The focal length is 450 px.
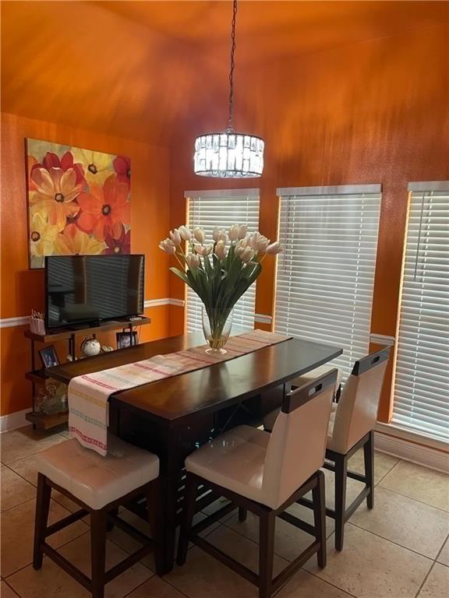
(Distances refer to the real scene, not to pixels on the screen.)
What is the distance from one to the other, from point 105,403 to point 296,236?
2.40 meters

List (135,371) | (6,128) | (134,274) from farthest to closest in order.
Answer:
(134,274)
(6,128)
(135,371)

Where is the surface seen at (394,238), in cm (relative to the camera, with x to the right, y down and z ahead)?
(125, -44, 327)

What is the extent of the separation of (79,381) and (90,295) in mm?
1737

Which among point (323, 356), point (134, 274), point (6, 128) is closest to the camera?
point (323, 356)

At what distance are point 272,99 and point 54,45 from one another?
172cm

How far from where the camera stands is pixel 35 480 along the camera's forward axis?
293cm

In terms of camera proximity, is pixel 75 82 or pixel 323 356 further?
pixel 75 82

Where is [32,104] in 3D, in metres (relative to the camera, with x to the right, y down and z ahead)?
(-1.45, -1.47, 3.38)

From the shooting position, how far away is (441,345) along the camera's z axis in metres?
3.15

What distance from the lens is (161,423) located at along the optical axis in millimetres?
1791

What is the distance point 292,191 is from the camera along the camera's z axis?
12.3ft

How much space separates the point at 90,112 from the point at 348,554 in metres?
3.67

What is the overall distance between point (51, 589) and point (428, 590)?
5.82 feet

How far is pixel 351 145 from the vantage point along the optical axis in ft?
11.1

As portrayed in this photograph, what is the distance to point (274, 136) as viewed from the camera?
12.5ft

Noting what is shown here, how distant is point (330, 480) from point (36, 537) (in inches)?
74.0

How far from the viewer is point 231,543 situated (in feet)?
7.89

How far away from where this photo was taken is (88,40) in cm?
304

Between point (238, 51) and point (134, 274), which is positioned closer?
point (238, 51)

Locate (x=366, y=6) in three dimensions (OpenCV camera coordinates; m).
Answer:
(0.88, -1.81, 2.76)

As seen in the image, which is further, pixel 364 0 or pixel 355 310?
pixel 355 310

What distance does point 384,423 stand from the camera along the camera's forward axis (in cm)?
344
